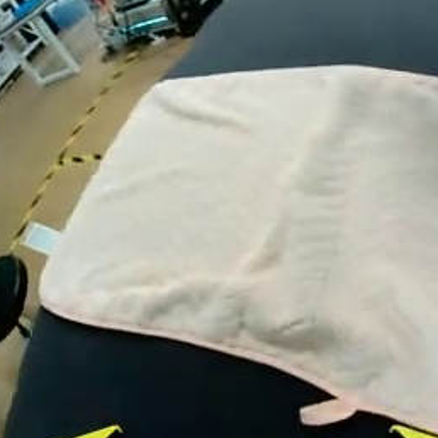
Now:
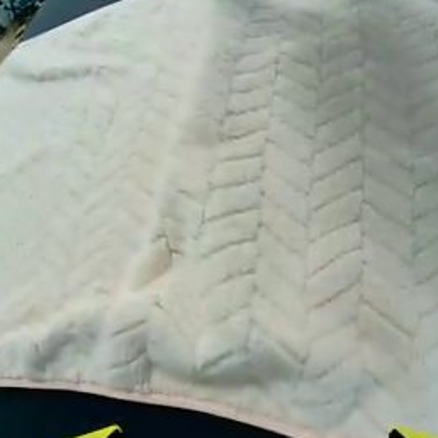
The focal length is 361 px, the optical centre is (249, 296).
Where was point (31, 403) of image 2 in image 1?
[129, 343]
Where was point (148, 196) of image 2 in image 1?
[262, 217]
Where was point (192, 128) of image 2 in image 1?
[299, 181]
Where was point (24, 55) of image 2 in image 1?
[171, 91]
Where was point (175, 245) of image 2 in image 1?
[275, 253]
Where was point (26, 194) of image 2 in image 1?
[164, 196]
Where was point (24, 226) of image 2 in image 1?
[159, 218]
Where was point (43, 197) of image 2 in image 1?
[179, 202]
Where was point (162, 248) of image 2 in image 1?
[266, 253]
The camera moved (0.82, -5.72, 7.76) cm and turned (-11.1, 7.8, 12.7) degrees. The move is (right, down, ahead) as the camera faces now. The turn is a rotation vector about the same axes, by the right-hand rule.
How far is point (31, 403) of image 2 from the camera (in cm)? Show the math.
In image 1: (129, 343)
Lens distortion: too large to triangulate
Depth by eye ≈ 18.9 cm
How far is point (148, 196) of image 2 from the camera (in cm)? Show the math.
In image 1: (262, 217)
Lens distortion: too large to triangulate
Depth by eye ≈ 18.4 cm
